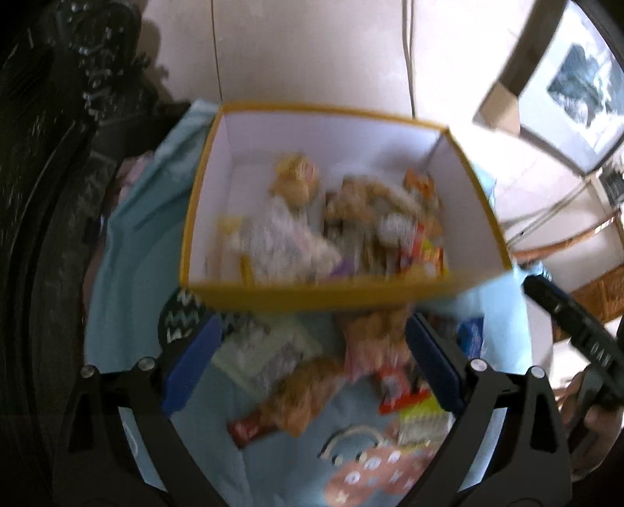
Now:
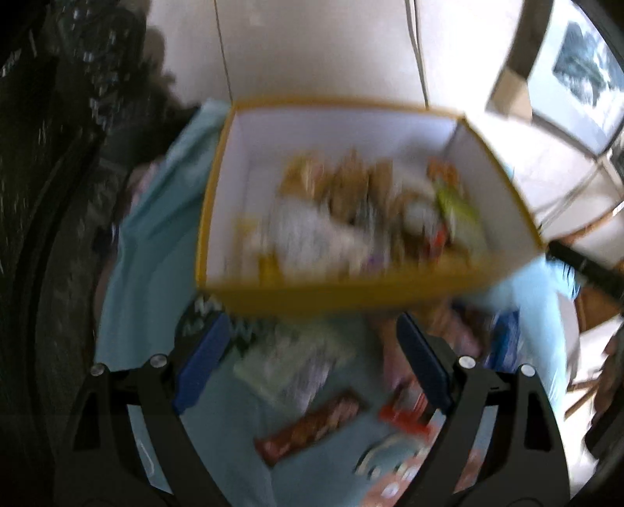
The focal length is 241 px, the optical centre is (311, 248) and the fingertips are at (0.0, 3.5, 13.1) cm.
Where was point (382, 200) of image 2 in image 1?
[356, 209]
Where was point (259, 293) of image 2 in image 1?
[237, 292]
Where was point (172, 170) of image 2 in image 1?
[160, 166]
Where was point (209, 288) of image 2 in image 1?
[191, 285]
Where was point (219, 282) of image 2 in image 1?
[200, 279]
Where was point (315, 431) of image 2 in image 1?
[283, 417]
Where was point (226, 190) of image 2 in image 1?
[211, 191]
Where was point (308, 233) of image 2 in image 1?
[280, 243]
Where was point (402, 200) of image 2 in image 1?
[377, 209]
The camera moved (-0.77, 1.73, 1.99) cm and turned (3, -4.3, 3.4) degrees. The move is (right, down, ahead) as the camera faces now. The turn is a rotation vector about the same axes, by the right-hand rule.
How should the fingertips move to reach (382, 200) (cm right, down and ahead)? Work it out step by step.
In image 1: (356, 209)
Lens distortion: small
With the camera's turn undone = (356, 209) rotated by (-3, 4.3, -3.4) degrees = (373, 218)
Parallax in y = 218 - 200 = 18 px
Pixels from centre = 218 - 248 = -30 px
Depth = (focal length × move down - pixels from centre × move ahead) / parallax = (241 × 1.73 - (-30) × 1.99) / 18 = (416.93 - (-59.7)) / 18 = 476.63 / 18 = 26.5 cm
Right of the camera ≈ 8.2 cm
Down from the camera ≈ -5.6 cm
Offset = (right, down, depth) - fingertips = (8.2, -5.6, 26.5) - (0.0, 3.5, 13.1) = (8.2, -9.1, 13.4) cm
Is that point where the fingertips would close? no
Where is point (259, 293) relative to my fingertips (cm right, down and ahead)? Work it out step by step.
In image 1: (237, 292)
Lens distortion: too large to triangulate
Depth ≈ 14.8 cm
Right of the camera = (x - centre x) × depth / focal length = (259 - 311) × 14.8 / 241 = -3.2 cm
Down from the camera = (y - centre y) × depth / focal length = (293 - 248) × 14.8 / 241 = 2.8 cm
Offset = (right, down, depth) - fingertips = (-3.2, 2.8, 14.8) - (0.0, 3.5, 13.1) = (-3.2, -0.7, 1.7) cm
Is that point where the fingertips would close? no
